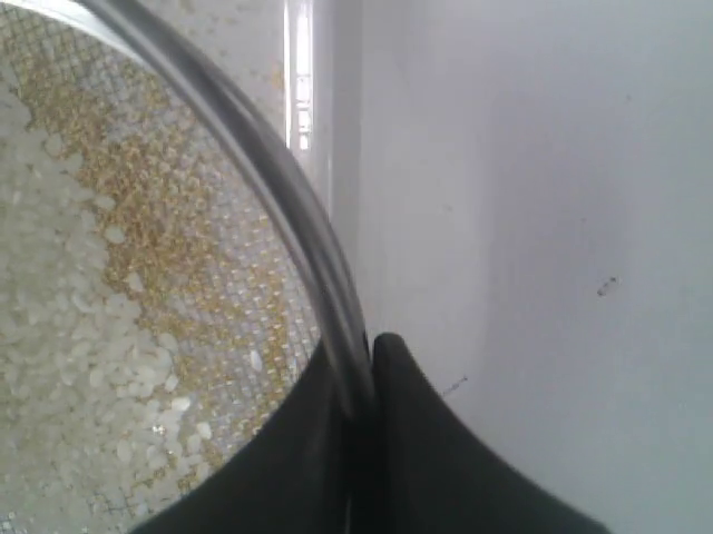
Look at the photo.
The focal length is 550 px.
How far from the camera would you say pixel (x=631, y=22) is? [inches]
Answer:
Roughly 6 in from the viewpoint.
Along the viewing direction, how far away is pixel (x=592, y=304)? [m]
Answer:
Approximately 0.18 m.
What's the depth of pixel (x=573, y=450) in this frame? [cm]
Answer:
19 cm from the camera.
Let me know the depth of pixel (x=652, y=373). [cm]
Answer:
About 18 cm from the camera.
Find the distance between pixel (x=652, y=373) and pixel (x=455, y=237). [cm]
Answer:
Around 8 cm.
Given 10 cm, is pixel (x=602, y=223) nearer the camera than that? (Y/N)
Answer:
N.
